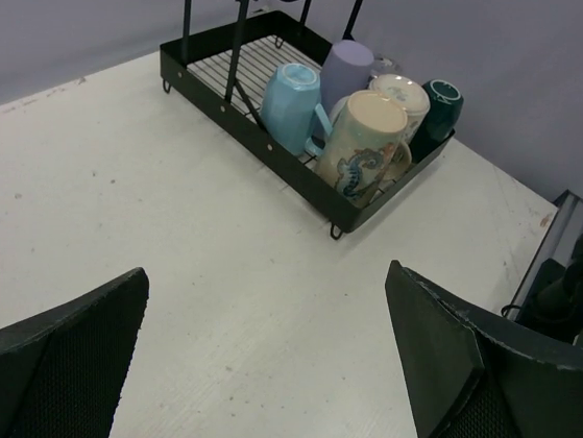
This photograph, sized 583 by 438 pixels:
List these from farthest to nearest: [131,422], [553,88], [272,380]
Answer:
[553,88], [272,380], [131,422]

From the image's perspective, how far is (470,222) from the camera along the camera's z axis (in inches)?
25.02

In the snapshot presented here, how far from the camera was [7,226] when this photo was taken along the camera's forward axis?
455 millimetres

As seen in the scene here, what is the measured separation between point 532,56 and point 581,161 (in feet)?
0.653

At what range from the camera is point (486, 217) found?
0.651m

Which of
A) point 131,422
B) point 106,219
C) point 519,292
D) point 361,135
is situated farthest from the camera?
point 519,292

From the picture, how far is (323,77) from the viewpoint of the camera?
22.72 inches

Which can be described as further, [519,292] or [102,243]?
[519,292]

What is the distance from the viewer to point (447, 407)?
0.095m

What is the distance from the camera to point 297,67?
541mm

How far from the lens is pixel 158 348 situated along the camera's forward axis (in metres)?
0.413

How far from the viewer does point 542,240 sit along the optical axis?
64.8cm

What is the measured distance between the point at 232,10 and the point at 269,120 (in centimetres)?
43.9

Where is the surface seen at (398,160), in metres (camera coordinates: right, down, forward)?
(0.147, -0.081, 0.557)

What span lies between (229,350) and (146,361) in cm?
8.4

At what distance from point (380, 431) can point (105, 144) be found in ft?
1.634

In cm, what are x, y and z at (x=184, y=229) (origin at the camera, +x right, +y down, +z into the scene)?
(-13.4, 1.4, 50.7)

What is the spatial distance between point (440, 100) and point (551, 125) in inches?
10.57

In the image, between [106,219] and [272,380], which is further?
[106,219]

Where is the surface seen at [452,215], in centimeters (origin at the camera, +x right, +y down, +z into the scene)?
(25.1, -0.6, 63.5)

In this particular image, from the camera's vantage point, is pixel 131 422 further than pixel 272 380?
No

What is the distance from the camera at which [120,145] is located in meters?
0.567

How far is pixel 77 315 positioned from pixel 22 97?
629 mm
